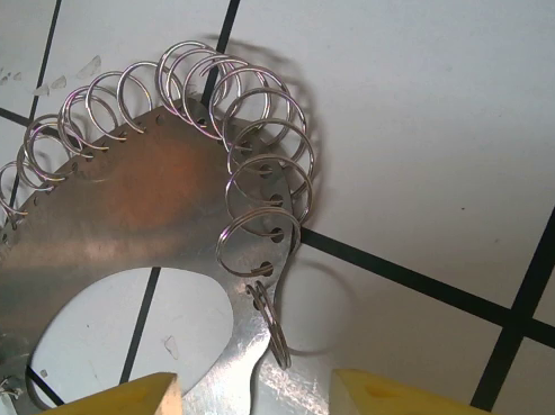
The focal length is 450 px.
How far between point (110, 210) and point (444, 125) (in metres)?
0.114

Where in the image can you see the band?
[128, 198]

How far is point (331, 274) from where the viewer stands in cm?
11.3

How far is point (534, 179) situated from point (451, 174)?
1.6cm

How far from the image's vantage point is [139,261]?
0.487 feet

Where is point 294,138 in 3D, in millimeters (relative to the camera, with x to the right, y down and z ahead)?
(4, -18, 122)

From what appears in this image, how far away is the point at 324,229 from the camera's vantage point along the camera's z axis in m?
0.115

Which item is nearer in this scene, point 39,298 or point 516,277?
point 516,277

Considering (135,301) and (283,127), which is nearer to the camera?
(283,127)

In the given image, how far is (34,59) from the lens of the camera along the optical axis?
0.196 metres

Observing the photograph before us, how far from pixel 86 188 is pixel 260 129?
0.260 ft

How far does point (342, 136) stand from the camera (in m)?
0.115

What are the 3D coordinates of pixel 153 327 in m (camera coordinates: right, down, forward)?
(-0.041, 0.040, 0.143)

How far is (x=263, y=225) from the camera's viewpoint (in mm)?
124

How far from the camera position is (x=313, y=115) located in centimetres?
12.0

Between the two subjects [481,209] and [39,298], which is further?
[39,298]

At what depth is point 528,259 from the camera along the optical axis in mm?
92

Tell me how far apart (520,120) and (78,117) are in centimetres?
15.3
